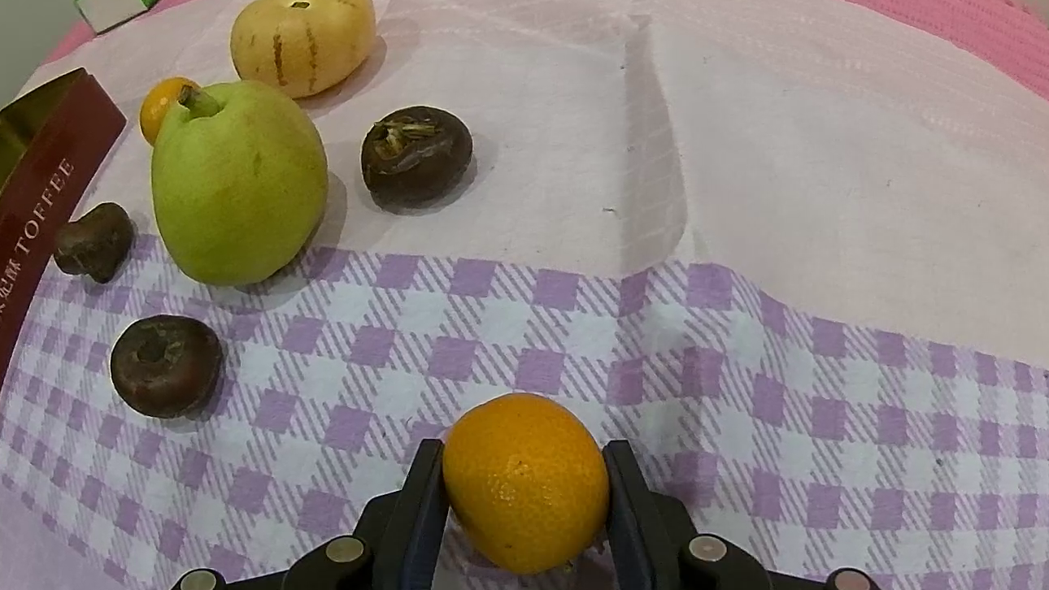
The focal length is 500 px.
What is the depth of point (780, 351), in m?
0.130
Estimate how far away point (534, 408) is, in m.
0.109
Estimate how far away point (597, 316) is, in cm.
14.5
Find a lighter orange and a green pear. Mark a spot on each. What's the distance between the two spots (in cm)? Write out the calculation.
Lighter orange: at (524, 480), depth ≈ 9.7 cm
Green pear: at (237, 182), depth ≈ 11.6 cm
Gap in the image plane ≈ 10.4 cm
Depth gap = 11.6 − 9.7 = 1.9 cm
Straight-line distance = √(gap in the image plane² + depth gap²) = √(10.4² + 1.9²) = 10.6 cm
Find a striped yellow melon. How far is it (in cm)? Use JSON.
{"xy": [304, 34], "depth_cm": 16.0}
